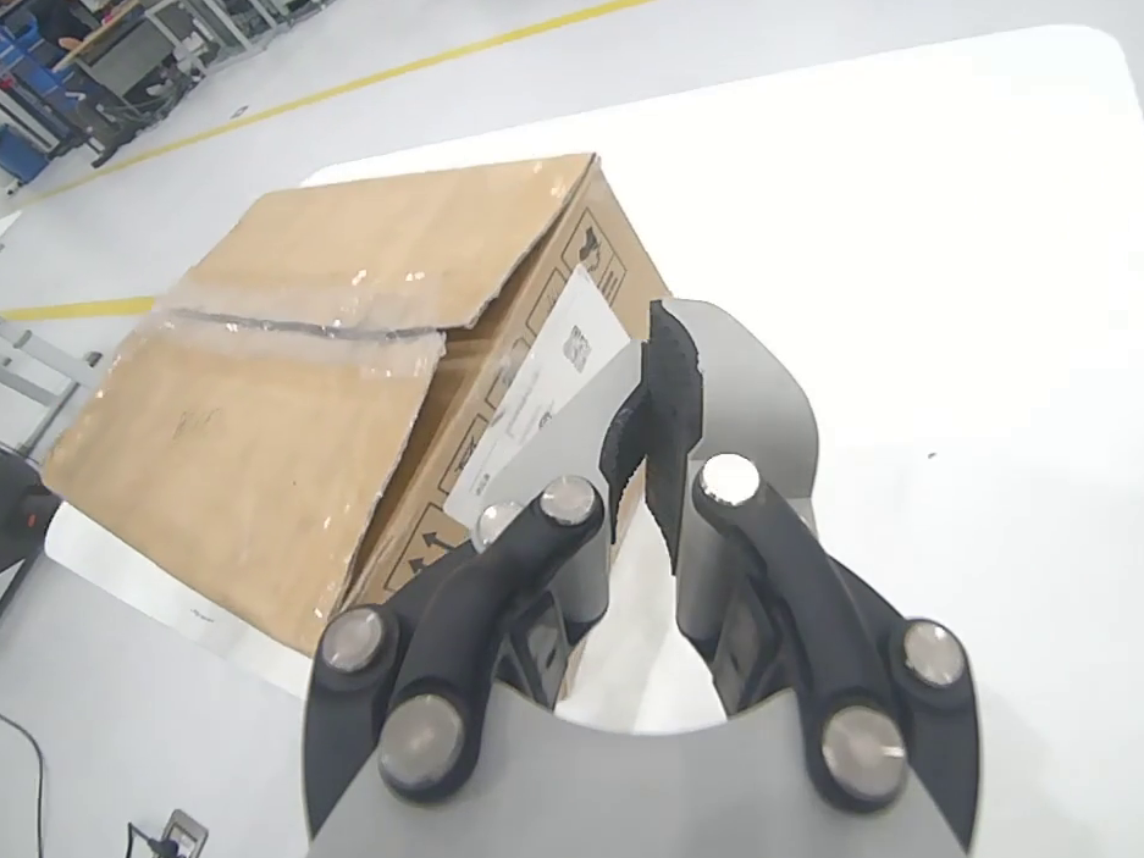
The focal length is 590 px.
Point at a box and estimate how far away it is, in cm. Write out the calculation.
Location: (280, 437)
Endpoints: (176, 576), (540, 160)
Size in the image = √((540 − 176)² + (576 − 160)²) = 553 px
Real size ≈ 25.3 cm
Distance from the camera = focal length × real size / size in the image = 590 × 25.3 / 553 = 27.0 cm
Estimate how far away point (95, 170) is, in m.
3.99
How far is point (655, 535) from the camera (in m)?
0.35
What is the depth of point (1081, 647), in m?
0.24
